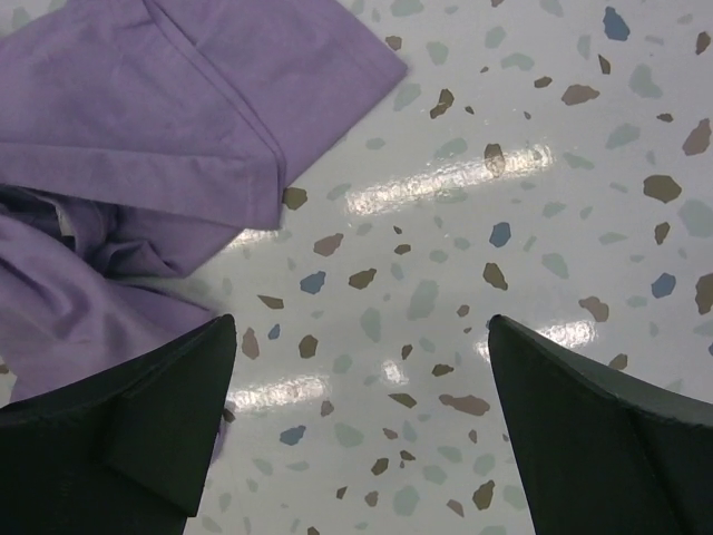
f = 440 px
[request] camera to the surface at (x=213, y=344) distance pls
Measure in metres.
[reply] around 0.127 metres
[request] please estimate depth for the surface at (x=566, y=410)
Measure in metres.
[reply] around 0.093 metres
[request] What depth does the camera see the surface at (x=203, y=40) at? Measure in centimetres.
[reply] around 28.4 centimetres
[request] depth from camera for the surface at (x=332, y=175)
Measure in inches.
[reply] around 11.0 inches
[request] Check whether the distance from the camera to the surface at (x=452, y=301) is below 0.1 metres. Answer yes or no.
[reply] no
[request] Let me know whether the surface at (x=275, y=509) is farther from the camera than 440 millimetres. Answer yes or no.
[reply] no
